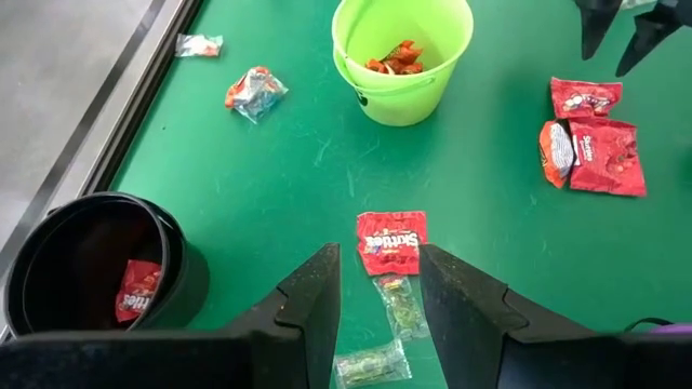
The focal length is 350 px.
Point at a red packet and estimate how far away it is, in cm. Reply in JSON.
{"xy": [393, 231], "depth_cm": 39.7}
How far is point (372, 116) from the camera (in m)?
0.448
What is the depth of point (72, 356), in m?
0.036
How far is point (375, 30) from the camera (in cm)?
44.0
